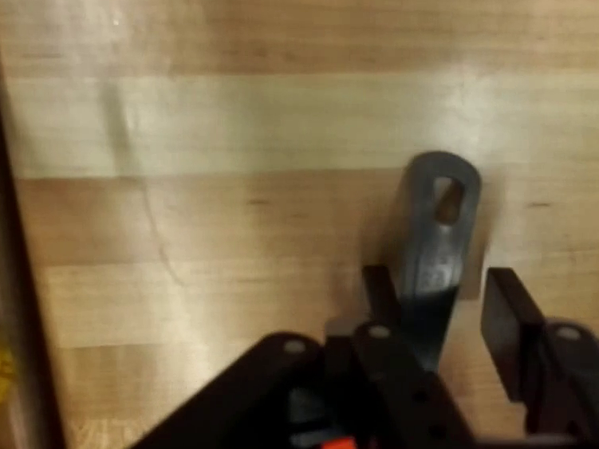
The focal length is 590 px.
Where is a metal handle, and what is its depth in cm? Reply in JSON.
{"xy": [436, 255], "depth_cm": 16.6}
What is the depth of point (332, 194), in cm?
16.7
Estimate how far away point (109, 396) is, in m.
0.18
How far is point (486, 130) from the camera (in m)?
0.17
